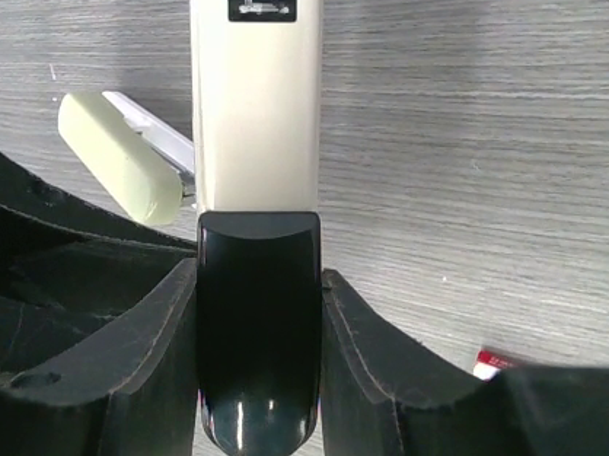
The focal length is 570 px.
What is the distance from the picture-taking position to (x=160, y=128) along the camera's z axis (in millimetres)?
306

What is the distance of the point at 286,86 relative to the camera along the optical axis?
11.8cm

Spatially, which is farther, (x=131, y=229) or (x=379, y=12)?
(x=379, y=12)

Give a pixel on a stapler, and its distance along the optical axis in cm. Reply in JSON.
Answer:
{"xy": [114, 159], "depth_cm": 27.2}

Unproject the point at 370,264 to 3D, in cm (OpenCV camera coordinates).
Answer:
(3.1, 1.7, 27.1)

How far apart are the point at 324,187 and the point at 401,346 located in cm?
18.7

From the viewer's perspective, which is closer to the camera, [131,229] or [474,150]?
[131,229]

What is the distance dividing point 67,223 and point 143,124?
0.164 metres

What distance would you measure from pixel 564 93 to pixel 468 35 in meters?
0.043

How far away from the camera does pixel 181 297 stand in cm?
11.6

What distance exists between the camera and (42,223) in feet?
0.487

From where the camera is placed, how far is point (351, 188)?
0.268 m

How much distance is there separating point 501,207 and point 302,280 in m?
0.139

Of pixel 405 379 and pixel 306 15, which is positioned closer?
pixel 405 379

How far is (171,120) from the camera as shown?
1.032ft

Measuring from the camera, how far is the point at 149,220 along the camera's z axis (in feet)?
0.864

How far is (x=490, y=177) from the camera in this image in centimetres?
23.6

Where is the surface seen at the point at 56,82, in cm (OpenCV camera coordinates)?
(-16.1, -9.4, 35.7)
